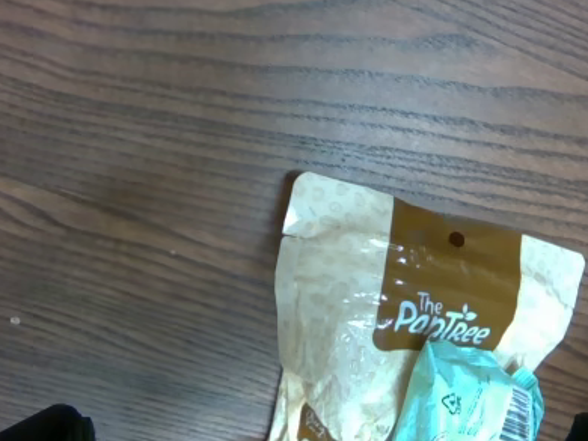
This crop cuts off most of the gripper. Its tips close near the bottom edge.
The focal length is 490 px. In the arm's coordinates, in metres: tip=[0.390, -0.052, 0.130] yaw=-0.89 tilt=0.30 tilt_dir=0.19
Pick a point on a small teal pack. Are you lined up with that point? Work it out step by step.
Small teal pack: pixel (465, 434)
Going straight down, the gripper lands at: (283, 294)
Offset right in the picture ≈ 0.072 m
Offset up in the picture ≈ -0.056 m
Picture right, in the arm's axes = (cos(yaw), sin(yaw)) = (cos(-0.89), sin(-0.89)) = (0.629, -0.777)
Picture up, in the arm's axes = (-sin(yaw), cos(yaw)) = (0.777, 0.629)
Move = offset right × picture right + offset up × picture up = 0.072 × (0.629, -0.777) + (-0.056) × (0.777, 0.629) = (0.002, -0.091) m
Goal = tip + move = (0.390, -0.052) + (0.002, -0.091) = (0.392, -0.143) m
Distance to move = √(0.002² + (-0.091)²) = 0.091 m
Lined up (within 0.02 m)? 0.091 ≥ 0.02, so no
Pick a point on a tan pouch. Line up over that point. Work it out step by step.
Tan pouch: pixel (401, 274)
Going straight down, the gripper lands at: (283, 294)
Offset right in the picture ≈ 0.048 m
Offset up in the picture ≈ 0.009 m
Picture right, in the arm's axes = (cos(yaw), sin(yaw)) = (cos(-0.89), sin(-0.89)) = (0.629, -0.777)
Picture up, in the arm's axes = (-sin(yaw), cos(yaw)) = (0.777, 0.629)
Move = offset right × picture right + offset up × picture up = 0.048 × (0.629, -0.777) + 0.009 × (0.777, 0.629) = (0.037, -0.032) m
Goal = tip + move = (0.390, -0.052) + (0.037, -0.032) = (0.427, -0.084) m
Distance to move = √(0.037² + (-0.032)²) = 0.049 m
Lined up to begin with (within 0.02 m)? 0.049 ≥ 0.02, so no
